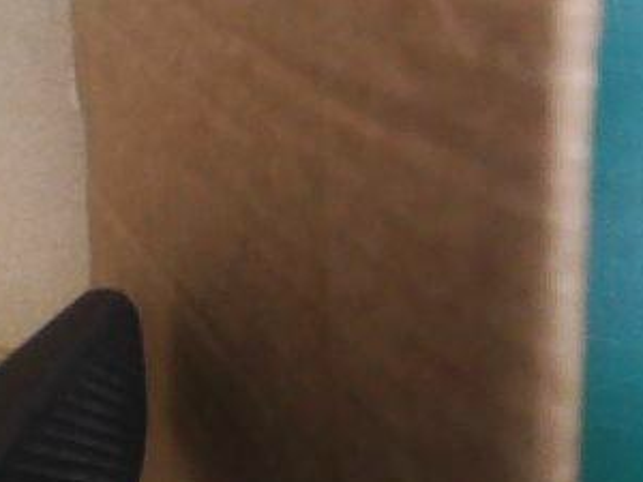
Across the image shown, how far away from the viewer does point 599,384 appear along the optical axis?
0.187 m

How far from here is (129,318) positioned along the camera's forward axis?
0.119 m

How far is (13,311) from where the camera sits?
18.3 cm

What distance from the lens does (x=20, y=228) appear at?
177mm

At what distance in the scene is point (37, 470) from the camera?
3.78 inches

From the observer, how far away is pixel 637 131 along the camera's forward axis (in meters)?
0.167

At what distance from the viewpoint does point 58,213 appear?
17.5 centimetres

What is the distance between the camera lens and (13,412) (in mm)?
96

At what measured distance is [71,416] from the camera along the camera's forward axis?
0.103 m
